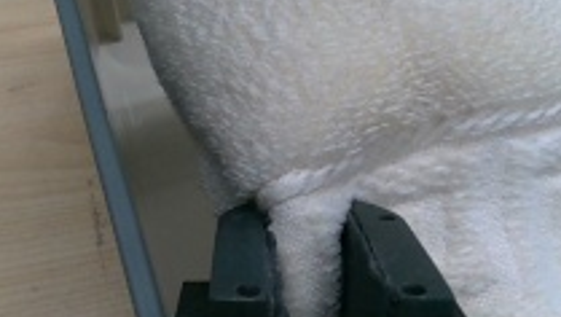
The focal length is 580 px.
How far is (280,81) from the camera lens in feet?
0.323

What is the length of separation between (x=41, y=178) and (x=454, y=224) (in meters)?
0.159

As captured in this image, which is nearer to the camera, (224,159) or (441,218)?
(224,159)

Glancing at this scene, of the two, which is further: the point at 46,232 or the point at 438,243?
the point at 46,232

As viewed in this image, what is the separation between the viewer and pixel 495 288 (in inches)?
4.74

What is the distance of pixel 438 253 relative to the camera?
0.117 meters

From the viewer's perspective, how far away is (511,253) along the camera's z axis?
0.126m

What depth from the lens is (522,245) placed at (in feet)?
0.419

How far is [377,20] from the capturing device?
0.369 feet

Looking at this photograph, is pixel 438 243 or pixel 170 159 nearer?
pixel 438 243

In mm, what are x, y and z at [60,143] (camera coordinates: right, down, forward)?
(-87, -6, 228)

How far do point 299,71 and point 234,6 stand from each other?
15 mm

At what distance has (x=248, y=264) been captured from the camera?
84mm

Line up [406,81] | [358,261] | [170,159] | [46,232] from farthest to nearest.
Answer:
[170,159]
[46,232]
[406,81]
[358,261]

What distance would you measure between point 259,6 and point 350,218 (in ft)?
0.127

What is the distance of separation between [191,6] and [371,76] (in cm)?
3.4

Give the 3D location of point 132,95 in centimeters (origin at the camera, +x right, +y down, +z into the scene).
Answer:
(-6.2, -2.6, 24.3)

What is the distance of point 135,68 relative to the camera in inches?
9.89

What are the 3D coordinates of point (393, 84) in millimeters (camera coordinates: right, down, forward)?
(20, -13, 110)

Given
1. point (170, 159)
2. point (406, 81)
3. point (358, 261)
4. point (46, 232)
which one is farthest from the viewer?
point (170, 159)

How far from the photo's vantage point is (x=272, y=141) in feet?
0.315

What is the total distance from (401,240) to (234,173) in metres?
0.029

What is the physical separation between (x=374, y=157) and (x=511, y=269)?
0.042m
